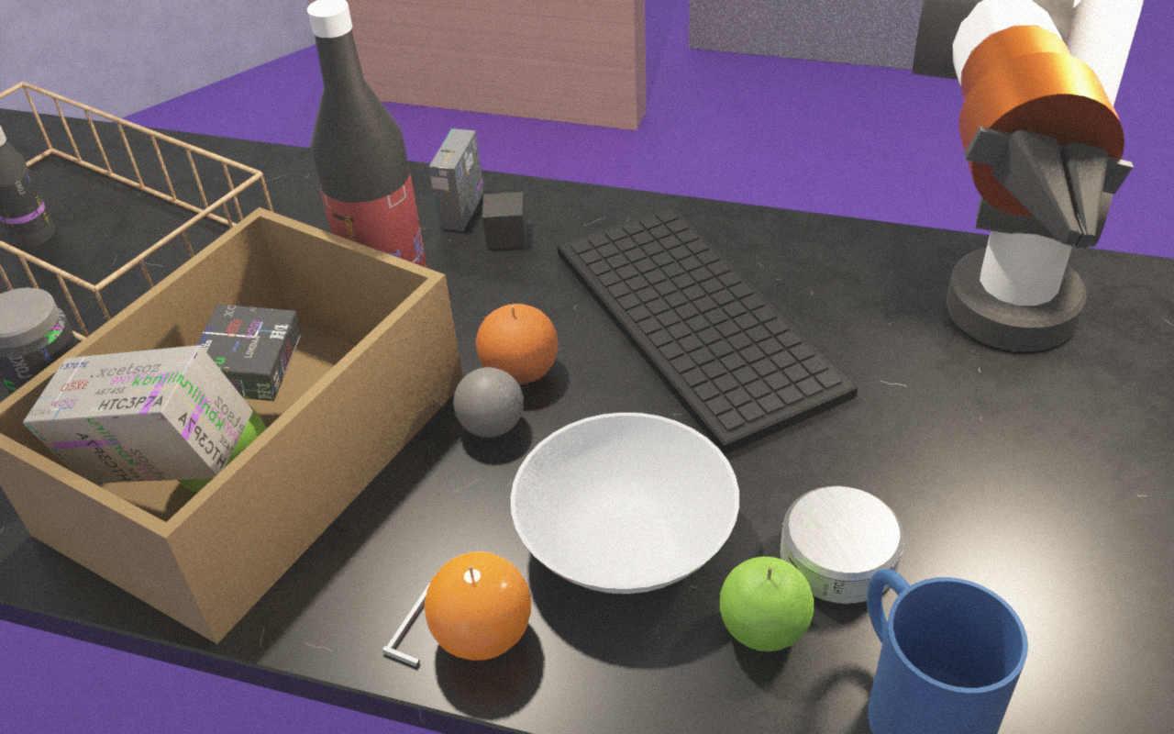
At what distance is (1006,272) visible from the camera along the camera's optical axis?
96.0cm

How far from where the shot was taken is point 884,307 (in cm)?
103.3

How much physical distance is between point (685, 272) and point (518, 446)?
0.819 ft

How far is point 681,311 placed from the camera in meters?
1.018

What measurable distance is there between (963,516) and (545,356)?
35.2cm

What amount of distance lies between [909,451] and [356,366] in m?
0.436

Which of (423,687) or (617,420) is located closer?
(423,687)

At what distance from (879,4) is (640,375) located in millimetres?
2313

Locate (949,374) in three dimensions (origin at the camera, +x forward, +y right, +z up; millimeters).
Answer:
(967, 307, -7)

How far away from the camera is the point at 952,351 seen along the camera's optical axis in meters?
0.987

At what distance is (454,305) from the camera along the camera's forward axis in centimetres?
106.5

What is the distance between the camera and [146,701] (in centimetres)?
178.4

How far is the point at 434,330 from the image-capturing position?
920mm

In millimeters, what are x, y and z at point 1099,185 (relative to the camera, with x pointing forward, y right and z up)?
(632, 284, 100)

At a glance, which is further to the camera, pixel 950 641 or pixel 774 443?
pixel 774 443

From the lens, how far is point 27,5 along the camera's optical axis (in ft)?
9.166

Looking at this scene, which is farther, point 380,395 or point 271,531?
point 380,395

